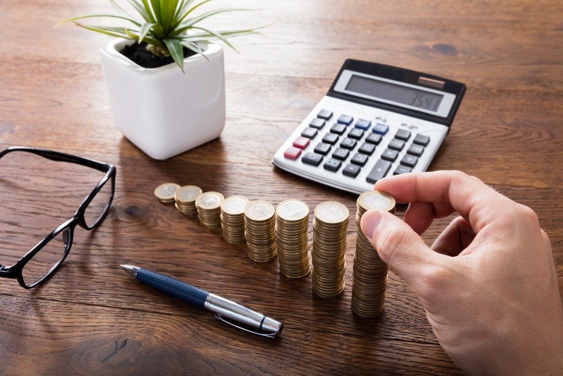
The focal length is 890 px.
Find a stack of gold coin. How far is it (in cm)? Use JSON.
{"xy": [370, 260], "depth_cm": 61.9}
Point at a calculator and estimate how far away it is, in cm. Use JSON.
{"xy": [371, 126], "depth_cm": 81.0}
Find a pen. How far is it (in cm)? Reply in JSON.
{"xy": [210, 302], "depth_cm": 64.5}
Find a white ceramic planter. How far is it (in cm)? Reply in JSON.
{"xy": [166, 99], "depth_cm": 74.8}
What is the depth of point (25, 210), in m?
0.740
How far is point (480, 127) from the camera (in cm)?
84.9
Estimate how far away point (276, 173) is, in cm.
78.8
